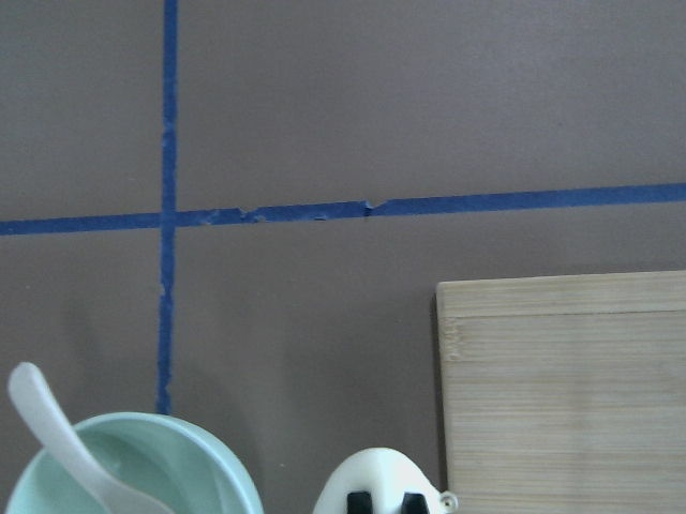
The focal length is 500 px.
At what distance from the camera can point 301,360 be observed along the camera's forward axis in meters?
0.291

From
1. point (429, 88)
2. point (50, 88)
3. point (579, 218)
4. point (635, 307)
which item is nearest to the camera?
point (635, 307)

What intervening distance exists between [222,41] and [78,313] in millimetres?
200

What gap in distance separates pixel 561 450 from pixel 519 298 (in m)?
0.077

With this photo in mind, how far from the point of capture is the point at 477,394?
0.255 m

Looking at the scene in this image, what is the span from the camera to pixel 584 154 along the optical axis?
280 mm

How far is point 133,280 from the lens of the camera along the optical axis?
1.032 feet

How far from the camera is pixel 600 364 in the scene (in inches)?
9.78

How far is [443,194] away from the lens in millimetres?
290

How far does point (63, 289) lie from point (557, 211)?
1.013 feet

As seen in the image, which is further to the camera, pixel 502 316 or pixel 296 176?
pixel 296 176

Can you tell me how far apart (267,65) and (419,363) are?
8.20 inches

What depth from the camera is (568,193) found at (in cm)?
27.8

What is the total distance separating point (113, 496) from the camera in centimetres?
24.8

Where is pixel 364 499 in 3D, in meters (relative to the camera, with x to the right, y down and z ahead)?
(0.006, 0.076, 0.153)

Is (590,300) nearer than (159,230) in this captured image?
Yes

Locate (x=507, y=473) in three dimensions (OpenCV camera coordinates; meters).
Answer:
(0.082, 0.110, 0.248)

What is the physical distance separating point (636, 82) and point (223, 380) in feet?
0.967

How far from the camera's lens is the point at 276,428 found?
28.8 centimetres

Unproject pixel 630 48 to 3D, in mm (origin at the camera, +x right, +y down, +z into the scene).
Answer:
(164, -119, 283)

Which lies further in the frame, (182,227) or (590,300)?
(182,227)

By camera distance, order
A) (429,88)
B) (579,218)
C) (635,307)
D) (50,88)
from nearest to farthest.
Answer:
1. (635,307)
2. (579,218)
3. (429,88)
4. (50,88)

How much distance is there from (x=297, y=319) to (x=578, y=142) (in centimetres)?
19.1
